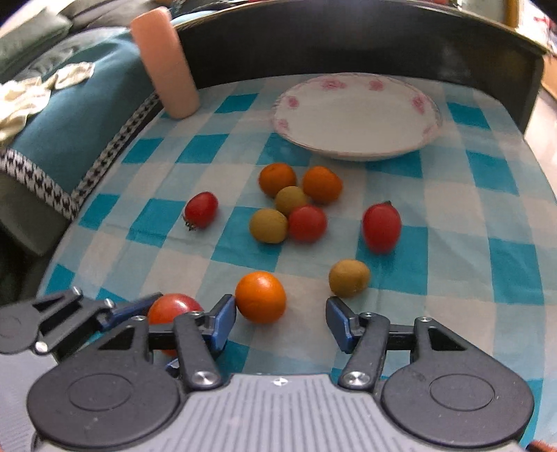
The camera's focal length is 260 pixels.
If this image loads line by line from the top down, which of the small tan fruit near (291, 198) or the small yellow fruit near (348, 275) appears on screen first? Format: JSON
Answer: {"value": "the small tan fruit"}
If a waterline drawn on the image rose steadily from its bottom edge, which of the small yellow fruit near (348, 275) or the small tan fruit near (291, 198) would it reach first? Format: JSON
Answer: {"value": "the small yellow fruit"}
